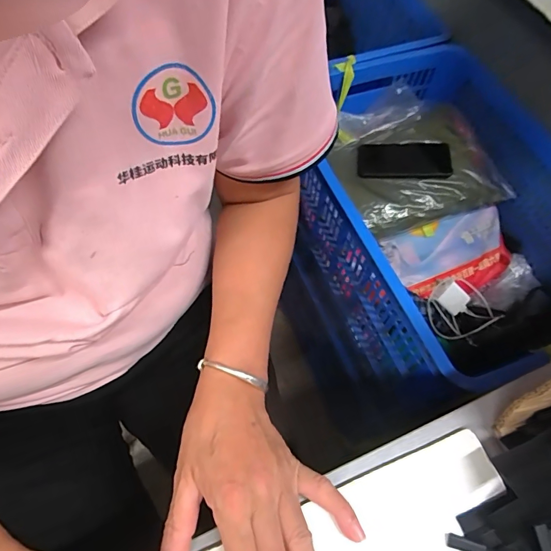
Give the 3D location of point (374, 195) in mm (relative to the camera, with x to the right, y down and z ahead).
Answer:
(182, -145, 757)

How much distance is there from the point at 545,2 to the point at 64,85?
0.731 meters

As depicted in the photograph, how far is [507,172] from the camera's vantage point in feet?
2.545

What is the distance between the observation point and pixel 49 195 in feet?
0.756

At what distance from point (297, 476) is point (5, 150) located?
259 millimetres

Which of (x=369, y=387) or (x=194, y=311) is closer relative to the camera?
(x=194, y=311)

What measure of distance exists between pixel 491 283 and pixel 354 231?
0.396 meters

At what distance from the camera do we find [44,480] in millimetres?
384

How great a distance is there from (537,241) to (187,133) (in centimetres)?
74.6

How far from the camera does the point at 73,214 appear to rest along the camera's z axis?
242 millimetres

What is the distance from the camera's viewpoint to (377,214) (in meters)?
0.756

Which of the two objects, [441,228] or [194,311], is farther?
[441,228]

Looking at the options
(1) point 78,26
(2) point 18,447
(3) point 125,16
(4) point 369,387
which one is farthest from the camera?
(4) point 369,387

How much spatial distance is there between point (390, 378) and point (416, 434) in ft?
1.210

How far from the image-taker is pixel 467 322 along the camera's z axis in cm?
76.5

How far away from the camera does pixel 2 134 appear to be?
0.600ft

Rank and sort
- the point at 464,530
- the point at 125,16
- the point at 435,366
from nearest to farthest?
1. the point at 125,16
2. the point at 464,530
3. the point at 435,366

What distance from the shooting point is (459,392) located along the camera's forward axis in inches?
19.32

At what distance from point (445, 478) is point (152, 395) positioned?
0.295m

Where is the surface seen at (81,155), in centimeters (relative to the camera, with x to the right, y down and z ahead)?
(-10.4, -6.4, 22.2)

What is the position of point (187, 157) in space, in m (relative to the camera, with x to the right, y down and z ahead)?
(-0.055, -0.073, 0.260)

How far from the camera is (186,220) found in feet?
0.958
